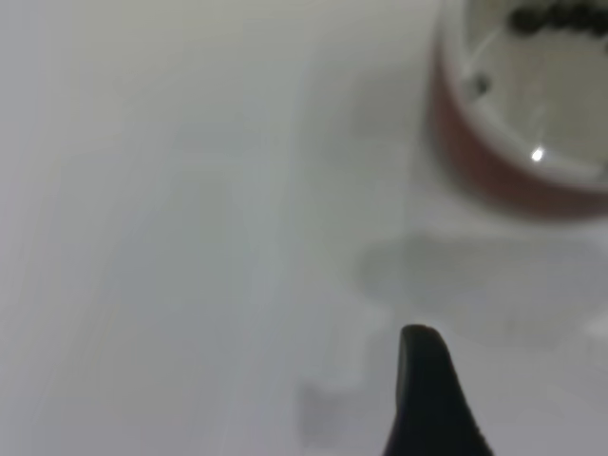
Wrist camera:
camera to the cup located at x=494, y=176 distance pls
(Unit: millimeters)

Its depth is about 242mm.

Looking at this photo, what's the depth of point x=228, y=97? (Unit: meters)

0.285m.

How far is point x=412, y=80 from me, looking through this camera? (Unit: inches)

I'd say 10.4in.

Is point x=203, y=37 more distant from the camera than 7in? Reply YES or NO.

YES.

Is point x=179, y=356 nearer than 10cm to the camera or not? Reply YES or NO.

NO.

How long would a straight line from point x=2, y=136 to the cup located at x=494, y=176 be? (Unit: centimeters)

About 25.3cm, straight-line.

